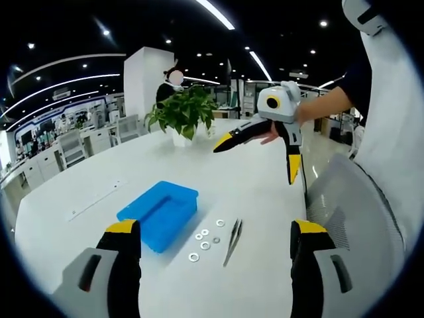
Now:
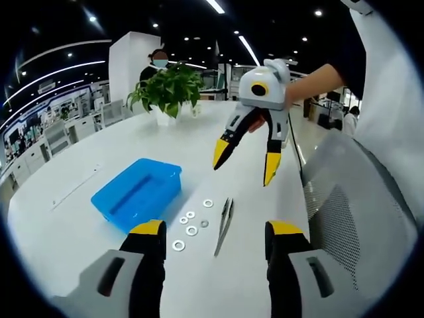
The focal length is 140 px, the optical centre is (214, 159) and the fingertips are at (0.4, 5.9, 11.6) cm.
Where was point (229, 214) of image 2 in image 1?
[238, 232]
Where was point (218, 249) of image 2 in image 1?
[226, 261]
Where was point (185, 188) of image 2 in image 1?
[200, 209]
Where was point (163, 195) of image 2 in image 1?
[182, 215]
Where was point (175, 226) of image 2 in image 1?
[191, 241]
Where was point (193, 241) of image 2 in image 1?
[206, 254]
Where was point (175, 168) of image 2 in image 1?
[192, 192]
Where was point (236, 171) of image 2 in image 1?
[247, 195]
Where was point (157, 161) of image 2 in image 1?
[176, 185]
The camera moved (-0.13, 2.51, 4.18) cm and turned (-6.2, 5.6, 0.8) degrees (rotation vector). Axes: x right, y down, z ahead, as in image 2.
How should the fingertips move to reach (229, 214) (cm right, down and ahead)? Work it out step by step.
Match in image 1: (238, 232)
Lens distortion: too large to triangulate
Depth ~ 23.7 cm
Right of the camera ~ 2.6 cm
Down from the camera ~ 9.8 cm
From the fingertips = (right, down, depth) - fingertips = (2.6, 9.8, 23.7) - (0.4, 5.9, 11.6) = (2.2, 3.9, 12.1) cm
Would the fingertips close on that exact spot? no
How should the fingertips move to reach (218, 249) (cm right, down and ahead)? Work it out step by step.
Match in image 1: (226, 261)
Lens distortion: too large to triangulate
Depth ~ 17.9 cm
Right of the camera ~ 0.5 cm
Down from the camera ~ 13.5 cm
From the fingertips = (right, down, depth) - fingertips = (0.5, 13.5, 17.9) - (0.4, 5.9, 11.6) = (0.1, 7.6, 6.3) cm
Would the fingertips close on that exact spot? no
